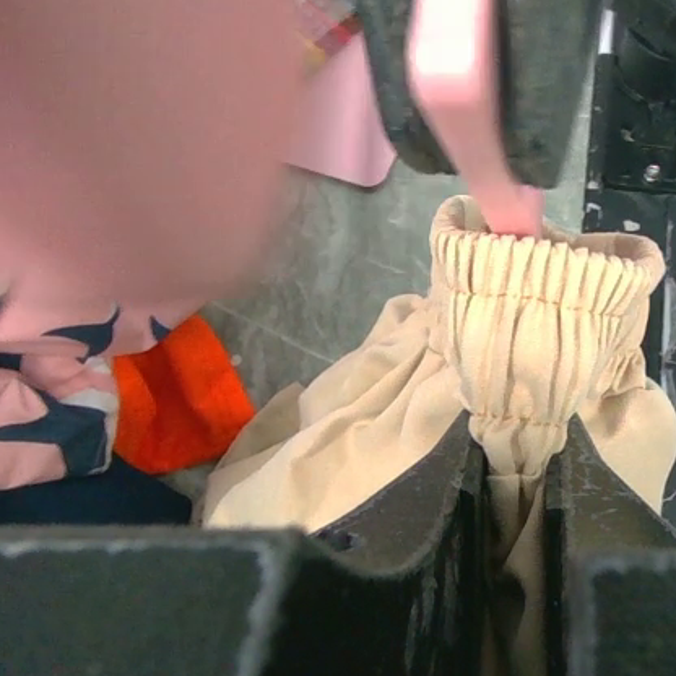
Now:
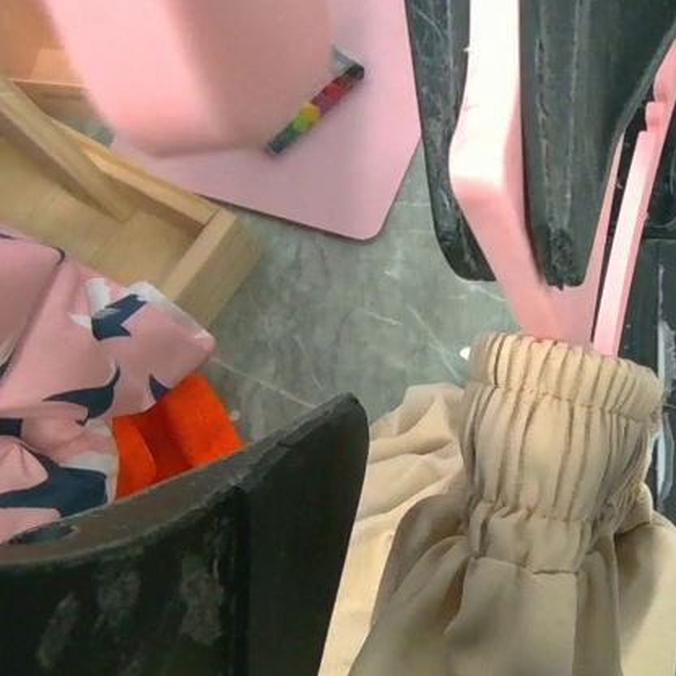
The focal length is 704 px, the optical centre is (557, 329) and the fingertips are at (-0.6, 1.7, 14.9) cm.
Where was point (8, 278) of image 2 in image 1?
[4, 205]
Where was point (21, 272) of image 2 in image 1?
[17, 199]
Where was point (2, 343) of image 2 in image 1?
[0, 273]
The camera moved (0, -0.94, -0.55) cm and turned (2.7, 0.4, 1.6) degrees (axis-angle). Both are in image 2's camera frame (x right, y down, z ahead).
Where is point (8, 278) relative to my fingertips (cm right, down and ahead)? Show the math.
In image 1: (4, 205)
Lens distortion: small
With the camera's turn undone = (4, 205) rotated by (-2.7, -0.4, -1.6) degrees = (-3, 254)
Parallax in y = 254 − 278 = -24 px
Pixels from centre = 254 − 329 = -75 px
Depth = (focal length × move down − pixels from centre × move ahead) ÷ parallax = (704 × (-0.94) − (-75) × (-0.55)) ÷ (-24) = (-661.76 − 41.25) ÷ (-24) = -703.01 ÷ (-24) = 29.3 cm
Right of the camera ≈ -23.2 cm
Down from the camera ≈ -2.1 cm
From the fingertips = (right, down, depth) − fingertips = (-23.2, -2.1, 29.3) − (-0.6, 1.7, 14.9) = (-22.6, -3.8, 14.4) cm
Is that point where the fingertips would close? no
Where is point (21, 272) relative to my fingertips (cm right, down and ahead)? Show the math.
In image 1: (17, 199)
Lens distortion: small
With the camera's turn undone = (17, 199) rotated by (-2.7, -0.4, -1.6) degrees = (10, 248)
Parallax in y = 248 − 272 = -24 px
Pixels from centre = 248 − 329 = -81 px
Depth = (focal length × move down − pixels from centre × move ahead) ÷ parallax = (704 × (-0.94) − (-81) × (-0.55)) ÷ (-24) = (-661.76 − 44.55) ÷ (-24) = -706.31 ÷ (-24) = 29.4 cm
Right of the camera ≈ -22.7 cm
Down from the camera ≈ -2.4 cm
From the fingertips = (right, down, depth) − fingertips = (-22.7, -2.4, 29.4) − (-0.6, 1.7, 14.9) = (-22.1, -4.1, 14.5) cm
Is that point where the fingertips would close? no
